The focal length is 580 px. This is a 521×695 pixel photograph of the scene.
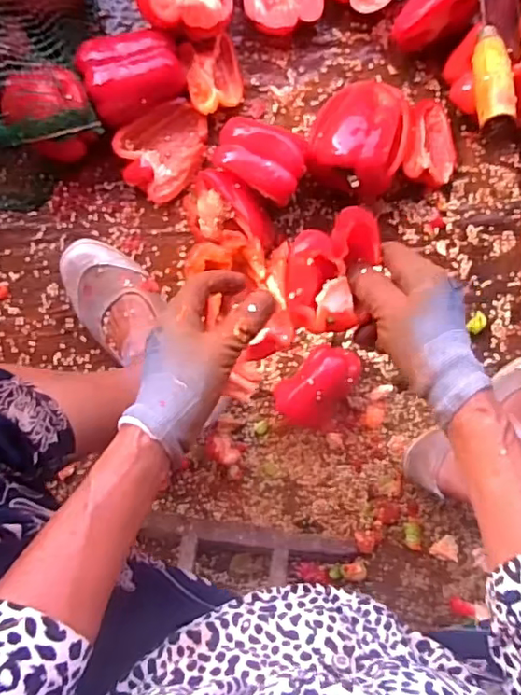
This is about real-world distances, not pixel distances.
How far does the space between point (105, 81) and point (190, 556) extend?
515mm

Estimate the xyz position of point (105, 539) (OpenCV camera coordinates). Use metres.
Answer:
(-0.097, 0.120, 0.356)

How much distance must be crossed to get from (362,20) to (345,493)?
0.540 metres

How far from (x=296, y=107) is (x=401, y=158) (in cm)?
13.1

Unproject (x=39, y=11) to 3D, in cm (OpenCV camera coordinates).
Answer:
(-21.0, -31.9, 56.8)

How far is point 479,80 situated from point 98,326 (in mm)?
437

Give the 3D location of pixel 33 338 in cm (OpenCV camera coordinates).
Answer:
(-26.0, -1.0, 66.4)

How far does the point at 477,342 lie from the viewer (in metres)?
0.694

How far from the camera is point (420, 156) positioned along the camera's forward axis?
2.116 feet

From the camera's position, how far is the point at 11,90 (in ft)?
1.820

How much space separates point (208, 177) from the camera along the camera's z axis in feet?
1.952

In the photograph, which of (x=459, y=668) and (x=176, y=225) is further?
(x=176, y=225)

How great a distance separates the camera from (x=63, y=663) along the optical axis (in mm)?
325

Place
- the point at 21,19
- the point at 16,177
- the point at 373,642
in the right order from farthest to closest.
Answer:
1. the point at 16,177
2. the point at 21,19
3. the point at 373,642

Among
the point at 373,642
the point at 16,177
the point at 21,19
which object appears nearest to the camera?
the point at 373,642

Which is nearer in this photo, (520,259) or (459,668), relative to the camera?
(459,668)

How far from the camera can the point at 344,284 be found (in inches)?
17.58

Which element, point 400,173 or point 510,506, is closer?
point 510,506

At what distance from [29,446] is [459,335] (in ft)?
1.020

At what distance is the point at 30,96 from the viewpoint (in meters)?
0.549

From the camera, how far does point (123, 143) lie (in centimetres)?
62.7

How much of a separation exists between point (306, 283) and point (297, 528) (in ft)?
1.273

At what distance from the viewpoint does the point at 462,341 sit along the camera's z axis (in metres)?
0.413
